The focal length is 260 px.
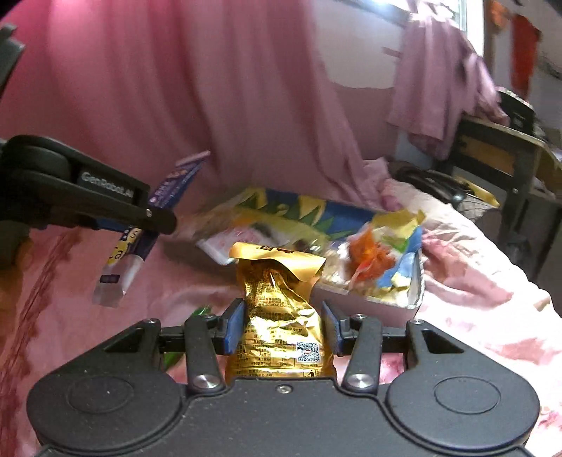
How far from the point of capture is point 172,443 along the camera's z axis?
35mm

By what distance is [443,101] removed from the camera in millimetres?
576

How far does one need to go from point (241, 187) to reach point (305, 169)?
14.7cm

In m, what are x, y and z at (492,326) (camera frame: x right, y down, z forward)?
(0.286, 0.117, 0.261)

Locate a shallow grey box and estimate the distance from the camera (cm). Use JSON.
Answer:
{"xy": [386, 305], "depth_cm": 25.0}

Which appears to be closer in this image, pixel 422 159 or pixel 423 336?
pixel 423 336

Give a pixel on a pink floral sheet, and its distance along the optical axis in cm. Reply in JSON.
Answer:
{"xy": [474, 316], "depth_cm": 28.7}

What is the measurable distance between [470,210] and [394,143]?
368mm

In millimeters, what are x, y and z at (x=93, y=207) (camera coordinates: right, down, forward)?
(-88, -16, 96)

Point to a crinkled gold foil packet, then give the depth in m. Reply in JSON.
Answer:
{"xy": [279, 309], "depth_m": 0.127}

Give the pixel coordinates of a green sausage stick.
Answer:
(202,311)

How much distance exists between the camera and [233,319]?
0.10 metres

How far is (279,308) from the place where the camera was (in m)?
0.13

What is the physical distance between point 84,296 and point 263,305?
0.28 meters

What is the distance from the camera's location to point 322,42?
1.693ft

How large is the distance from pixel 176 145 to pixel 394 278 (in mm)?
468

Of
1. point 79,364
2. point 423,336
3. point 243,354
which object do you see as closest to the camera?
point 79,364

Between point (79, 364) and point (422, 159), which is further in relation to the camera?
point (422, 159)

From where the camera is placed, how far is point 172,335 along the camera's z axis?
8.3 cm

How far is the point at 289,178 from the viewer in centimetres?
57.0

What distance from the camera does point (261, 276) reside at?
0.15 metres
